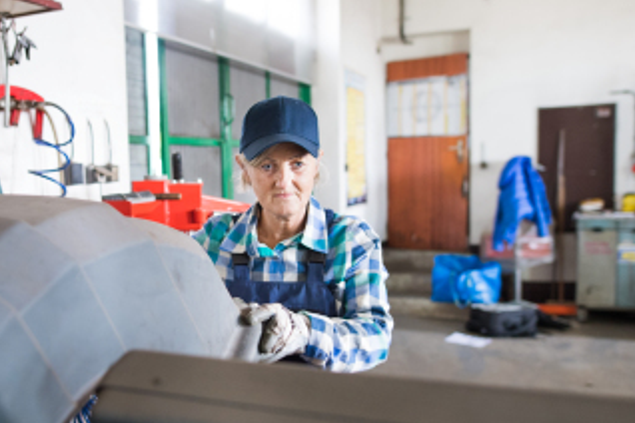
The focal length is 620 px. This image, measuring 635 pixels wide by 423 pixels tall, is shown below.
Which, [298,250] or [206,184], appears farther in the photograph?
[206,184]

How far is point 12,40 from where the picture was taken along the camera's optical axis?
208 cm

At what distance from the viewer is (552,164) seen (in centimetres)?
721

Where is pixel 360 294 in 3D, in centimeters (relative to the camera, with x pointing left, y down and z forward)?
(-10, 21, 162)

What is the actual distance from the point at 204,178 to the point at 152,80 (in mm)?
867

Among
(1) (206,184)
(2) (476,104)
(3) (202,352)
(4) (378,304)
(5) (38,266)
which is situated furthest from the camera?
(2) (476,104)

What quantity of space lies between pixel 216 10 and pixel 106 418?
4028 mm

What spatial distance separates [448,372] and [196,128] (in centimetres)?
234

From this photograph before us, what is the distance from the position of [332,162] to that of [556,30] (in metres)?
2.89

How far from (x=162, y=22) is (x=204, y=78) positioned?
72cm

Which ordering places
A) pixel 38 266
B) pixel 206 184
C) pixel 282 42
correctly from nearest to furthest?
1. pixel 38 266
2. pixel 206 184
3. pixel 282 42

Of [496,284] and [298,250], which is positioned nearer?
[298,250]

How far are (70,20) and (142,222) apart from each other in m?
2.04

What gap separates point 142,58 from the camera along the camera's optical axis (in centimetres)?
346

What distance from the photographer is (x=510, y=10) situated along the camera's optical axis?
285 inches

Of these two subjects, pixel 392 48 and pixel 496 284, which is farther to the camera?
pixel 392 48

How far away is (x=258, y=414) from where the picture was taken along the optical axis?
0.43 meters

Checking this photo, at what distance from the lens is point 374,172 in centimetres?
748

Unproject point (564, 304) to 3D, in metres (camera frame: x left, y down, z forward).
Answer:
(-2.24, 0.88, 6.30)

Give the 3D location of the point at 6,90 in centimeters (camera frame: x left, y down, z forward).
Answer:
(105, -41, 198)

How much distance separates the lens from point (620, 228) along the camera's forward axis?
5.79 m

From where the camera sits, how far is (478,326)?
5.47 m

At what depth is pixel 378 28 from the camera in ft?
25.0
